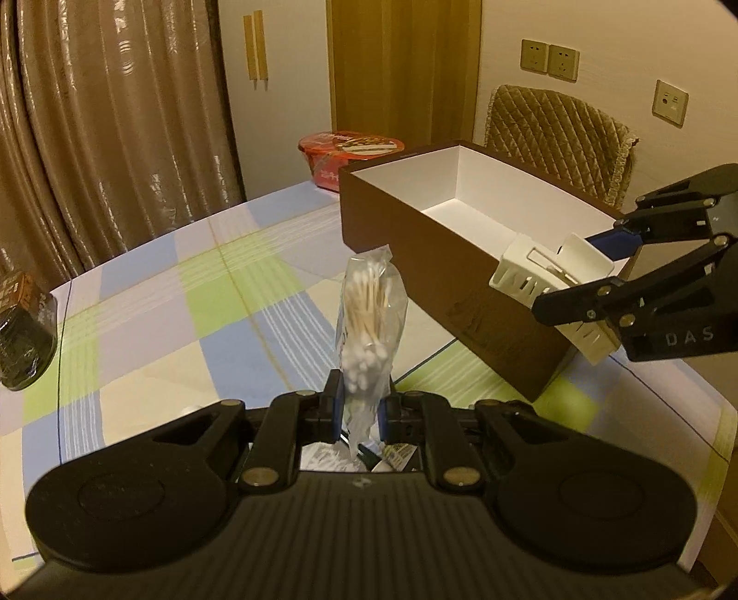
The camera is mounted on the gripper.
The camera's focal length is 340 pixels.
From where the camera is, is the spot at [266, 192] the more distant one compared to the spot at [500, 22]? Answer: Yep.
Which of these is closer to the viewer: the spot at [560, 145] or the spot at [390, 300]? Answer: I'd say the spot at [390, 300].
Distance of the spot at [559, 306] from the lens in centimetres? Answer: Somewhere near 15.5 cm.
